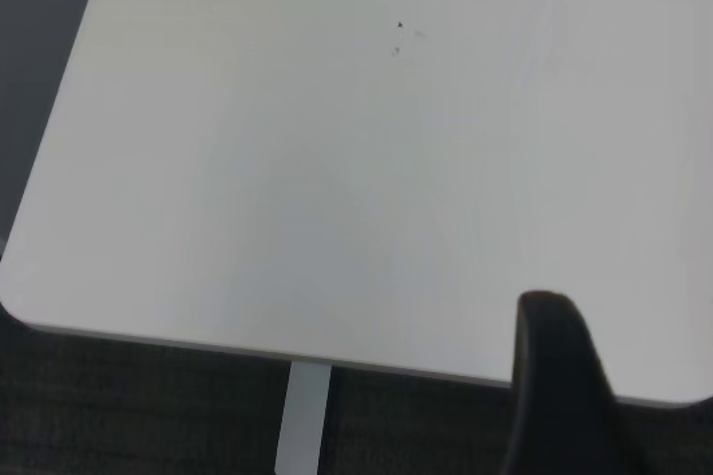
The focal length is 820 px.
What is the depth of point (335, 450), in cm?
135.1
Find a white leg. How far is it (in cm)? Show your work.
Position in the image: (301, 423)
Endpoints: (283, 416), (323, 422)
Apparent span = √((323 - 283)² + (422 - 416)²) = 40 px
Real span ≈ 6.6 cm
Depth = focal length · real span / apparent span = 820 · 6.6 / 40 = 135.3 cm
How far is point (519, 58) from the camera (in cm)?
56.0
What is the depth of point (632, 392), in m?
0.461
